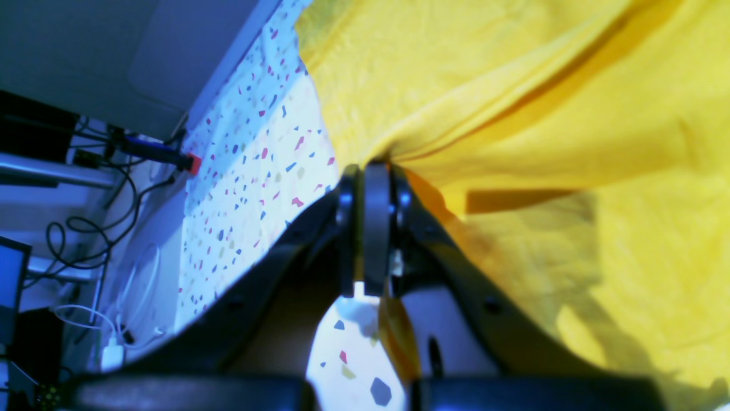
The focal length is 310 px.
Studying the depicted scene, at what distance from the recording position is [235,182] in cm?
36.8

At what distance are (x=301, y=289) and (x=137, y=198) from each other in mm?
773

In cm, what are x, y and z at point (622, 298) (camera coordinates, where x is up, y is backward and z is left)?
(-3.2, -10.8, -8.8)

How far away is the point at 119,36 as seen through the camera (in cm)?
42.6

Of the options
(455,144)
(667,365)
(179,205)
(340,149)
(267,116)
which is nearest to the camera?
(667,365)

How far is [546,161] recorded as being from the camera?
0.435 ft

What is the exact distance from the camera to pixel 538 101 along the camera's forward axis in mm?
139

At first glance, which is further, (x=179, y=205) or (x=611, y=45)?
(x=179, y=205)

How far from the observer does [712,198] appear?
0.097 m

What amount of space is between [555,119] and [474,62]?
0.063 meters

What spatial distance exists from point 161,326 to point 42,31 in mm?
423

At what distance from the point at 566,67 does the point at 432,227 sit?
0.103 m

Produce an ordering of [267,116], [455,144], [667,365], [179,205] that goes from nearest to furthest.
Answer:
[667,365]
[455,144]
[267,116]
[179,205]

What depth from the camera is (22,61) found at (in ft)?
1.380

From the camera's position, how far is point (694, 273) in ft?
0.317

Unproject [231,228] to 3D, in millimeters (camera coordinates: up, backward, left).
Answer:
(-21, -346, 156)

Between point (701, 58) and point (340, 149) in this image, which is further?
point (340, 149)

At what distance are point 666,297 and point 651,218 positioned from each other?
2.7 centimetres

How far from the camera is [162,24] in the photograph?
42.7cm

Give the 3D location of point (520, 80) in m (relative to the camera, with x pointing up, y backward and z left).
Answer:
(0.058, -0.140, -0.068)

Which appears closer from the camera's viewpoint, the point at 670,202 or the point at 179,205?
the point at 670,202

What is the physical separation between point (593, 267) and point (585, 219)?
0.061 feet

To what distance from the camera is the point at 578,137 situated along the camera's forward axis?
0.414ft
